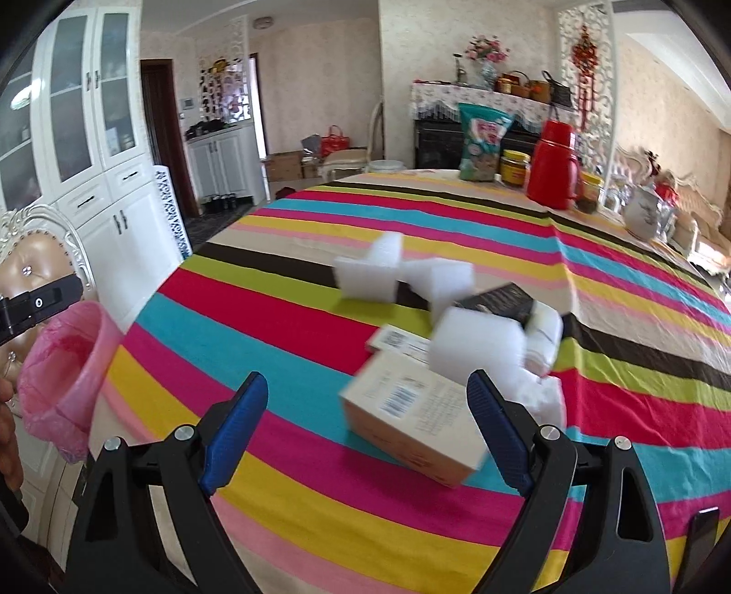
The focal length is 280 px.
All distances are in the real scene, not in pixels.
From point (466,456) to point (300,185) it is 378.9 centimeters.
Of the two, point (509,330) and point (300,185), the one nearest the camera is point (509,330).
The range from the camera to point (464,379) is 18.4 centimeters.
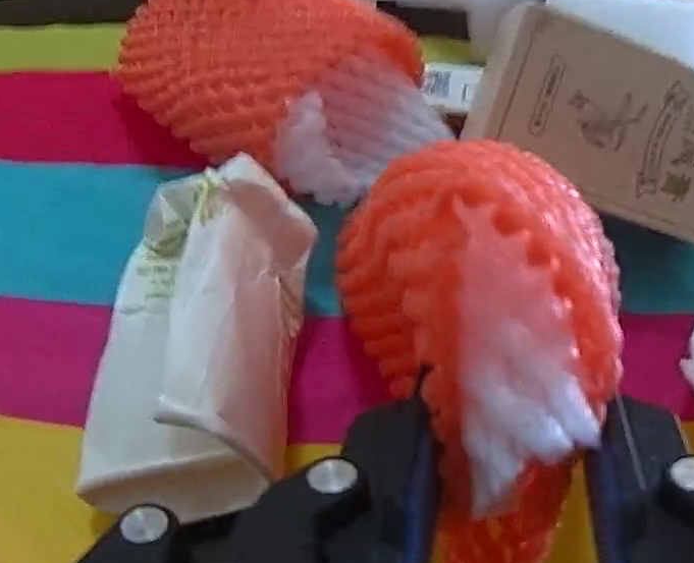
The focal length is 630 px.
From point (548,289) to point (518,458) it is 2.8 centimeters.
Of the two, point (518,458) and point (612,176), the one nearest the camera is point (518,458).
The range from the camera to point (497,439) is 9.4 centimeters.
